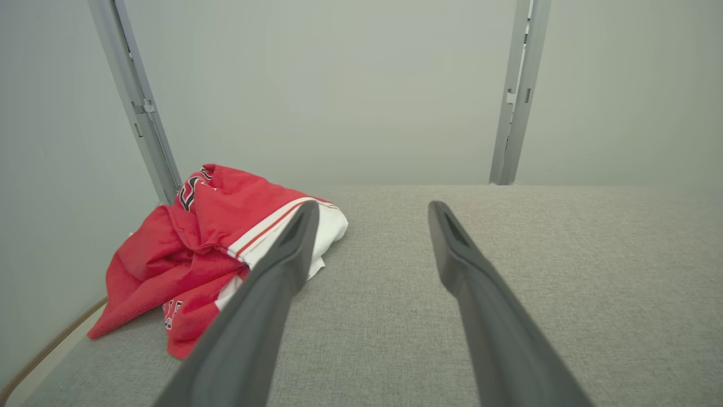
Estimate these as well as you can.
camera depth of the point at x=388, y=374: 0.21 m
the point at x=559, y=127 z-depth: 0.72 m
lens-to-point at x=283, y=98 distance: 0.73 m
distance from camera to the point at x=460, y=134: 0.74 m
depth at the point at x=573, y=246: 0.32 m
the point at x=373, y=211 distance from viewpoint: 0.42 m
